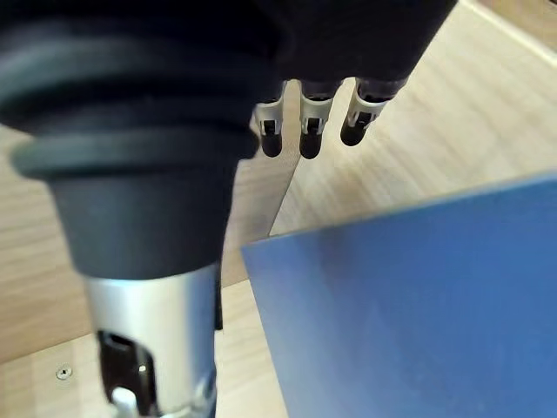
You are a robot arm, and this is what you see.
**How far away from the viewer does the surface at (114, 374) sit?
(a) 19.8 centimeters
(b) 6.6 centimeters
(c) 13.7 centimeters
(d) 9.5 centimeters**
b

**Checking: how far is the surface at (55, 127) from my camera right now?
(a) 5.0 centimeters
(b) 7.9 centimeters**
a

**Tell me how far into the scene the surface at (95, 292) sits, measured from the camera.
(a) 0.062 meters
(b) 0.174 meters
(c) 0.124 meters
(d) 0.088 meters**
a

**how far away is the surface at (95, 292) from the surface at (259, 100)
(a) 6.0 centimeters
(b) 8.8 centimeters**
a

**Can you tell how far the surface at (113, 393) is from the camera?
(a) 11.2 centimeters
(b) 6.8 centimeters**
b

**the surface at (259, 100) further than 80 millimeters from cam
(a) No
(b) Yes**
a

